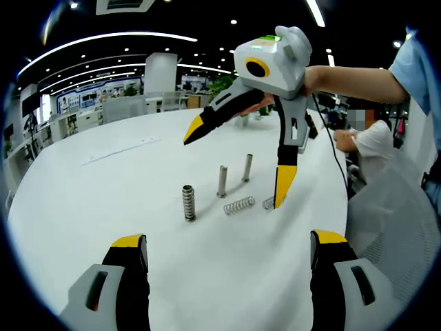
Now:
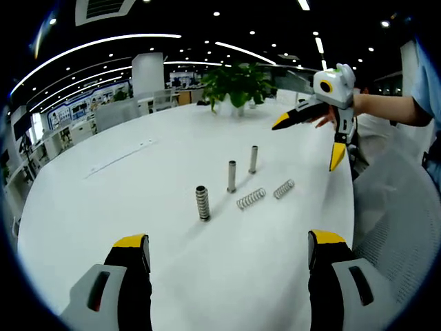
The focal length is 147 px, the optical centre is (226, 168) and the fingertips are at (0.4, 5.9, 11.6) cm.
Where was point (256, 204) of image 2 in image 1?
[244, 211]
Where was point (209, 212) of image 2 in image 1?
[194, 212]
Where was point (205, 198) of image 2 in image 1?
[191, 197]
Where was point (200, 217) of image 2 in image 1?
[185, 217]
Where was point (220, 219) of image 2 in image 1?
[206, 222]
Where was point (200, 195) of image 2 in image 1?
[187, 194]
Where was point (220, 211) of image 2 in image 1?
[206, 213]
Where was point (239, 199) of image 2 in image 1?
[226, 204]
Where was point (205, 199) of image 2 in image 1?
[191, 199]
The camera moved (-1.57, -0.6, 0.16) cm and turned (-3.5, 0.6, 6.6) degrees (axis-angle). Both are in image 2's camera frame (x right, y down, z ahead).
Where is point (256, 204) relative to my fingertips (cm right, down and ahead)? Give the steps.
In image 1: (244, 211)
Lens distortion: small
Corrected for the turn = (244, 211) rotated by (3.5, -0.6, -6.6) degrees = (246, 199)
Disparity in x = 246 - 256 = -10 px
Pixels from centre = 246 - 226 = 20 px
Depth = (focal length * move right - pixels from centre * move ahead) / disparity = (147 * (-1.57) - 20 * 0.16) / (-10) = (-230.79 - 3.2) / (-10) = -233.99 / (-10) = 23.4 cm
Right of the camera: about 5.0 cm
Down from the camera: about 6.0 cm
Offset = (right, down, depth) - fingertips = (5.0, 6.0, 23.4) - (0.4, 5.9, 11.6) = (4.6, 0.1, 11.8) cm
Would the fingertips close on that exact spot? no
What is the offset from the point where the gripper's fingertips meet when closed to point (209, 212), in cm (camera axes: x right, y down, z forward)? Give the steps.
In image 1: (194, 212)
Lens distortion: small
Corrected for the turn = (194, 212) rotated by (3.5, -0.6, -6.6) degrees = (198, 206)
Disparity in x = 198 - 209 = -11 px
Pixels from centre = 198 - 226 = -28 px
Depth = (focal length * move right - pixels from centre * move ahead) / disparity = (147 * (-1.57) - (-28) * 0.16) / (-11) = (-230.79 - (-4.48)) / (-11) = -226.31 / (-11) = 20.6 cm
Right of the camera: about -2.6 cm
Down from the camera: about 6.4 cm
Offset = (right, down, depth) - fingertips = (-2.6, 6.4, 20.6) - (0.4, 5.9, 11.6) = (-3.0, 0.5, 9.0) cm
Would the fingertips close on that exact spot? no
